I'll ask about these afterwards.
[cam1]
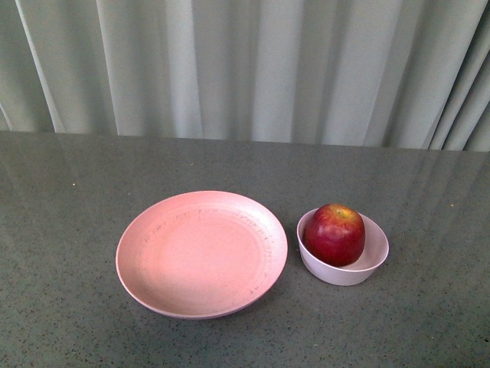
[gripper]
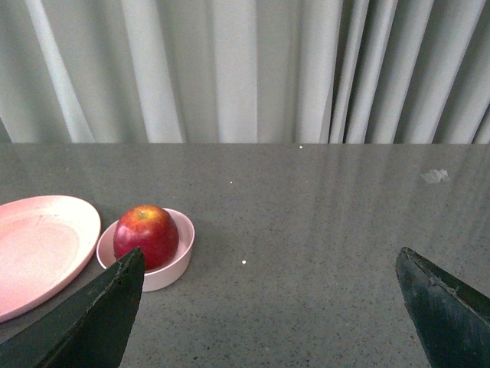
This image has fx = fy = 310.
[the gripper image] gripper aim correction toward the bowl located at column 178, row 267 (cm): left by 9, down by 20
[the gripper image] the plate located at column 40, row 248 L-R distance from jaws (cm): left by 30
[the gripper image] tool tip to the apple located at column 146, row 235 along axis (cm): 20
